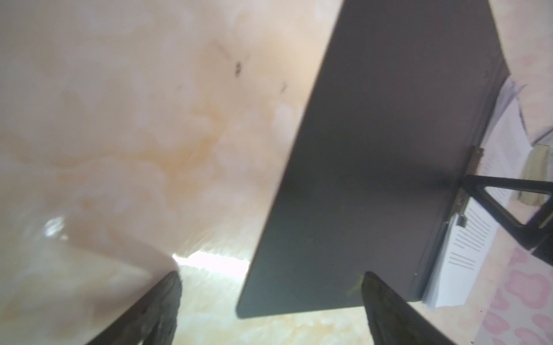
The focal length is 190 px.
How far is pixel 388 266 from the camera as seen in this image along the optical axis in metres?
0.199

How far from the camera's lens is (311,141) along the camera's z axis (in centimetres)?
12.0

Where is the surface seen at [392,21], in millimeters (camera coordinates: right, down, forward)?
(85, -98, 134)

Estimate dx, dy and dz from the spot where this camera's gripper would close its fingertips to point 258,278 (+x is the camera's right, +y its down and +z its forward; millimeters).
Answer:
(-6, 11, 27)

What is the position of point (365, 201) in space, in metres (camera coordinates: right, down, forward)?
(0.078, 0.022, 0.158)

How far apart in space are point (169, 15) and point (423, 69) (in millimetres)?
190

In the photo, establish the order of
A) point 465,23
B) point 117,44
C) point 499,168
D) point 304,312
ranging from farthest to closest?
point 499,168 > point 465,23 > point 304,312 > point 117,44

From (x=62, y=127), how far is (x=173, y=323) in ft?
0.286

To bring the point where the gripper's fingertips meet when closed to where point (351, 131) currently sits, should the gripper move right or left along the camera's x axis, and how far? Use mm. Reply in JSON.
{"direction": "right", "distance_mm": 57}

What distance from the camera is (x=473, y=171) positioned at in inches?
10.18

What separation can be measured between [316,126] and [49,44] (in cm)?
11.5

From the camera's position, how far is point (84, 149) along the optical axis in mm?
70

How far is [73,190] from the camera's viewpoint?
71 millimetres

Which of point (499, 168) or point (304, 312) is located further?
point (499, 168)

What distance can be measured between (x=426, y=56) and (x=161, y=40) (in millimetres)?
197

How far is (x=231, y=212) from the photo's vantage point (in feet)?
0.338

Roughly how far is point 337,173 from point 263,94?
0.073 m

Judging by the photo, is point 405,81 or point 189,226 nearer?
point 189,226

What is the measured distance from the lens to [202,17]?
8.0 cm

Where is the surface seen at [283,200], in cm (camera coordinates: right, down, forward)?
(0.8, 1.6, 11.8)

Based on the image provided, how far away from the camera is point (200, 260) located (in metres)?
0.100

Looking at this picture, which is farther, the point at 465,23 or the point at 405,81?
the point at 465,23

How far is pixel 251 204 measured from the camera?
0.108 m

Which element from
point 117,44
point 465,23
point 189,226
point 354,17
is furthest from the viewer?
point 465,23

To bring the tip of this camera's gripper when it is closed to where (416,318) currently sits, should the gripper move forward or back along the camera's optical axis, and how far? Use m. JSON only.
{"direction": "back", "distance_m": 0.030}

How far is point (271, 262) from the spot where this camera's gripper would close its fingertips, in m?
0.029

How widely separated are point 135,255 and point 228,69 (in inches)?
3.47
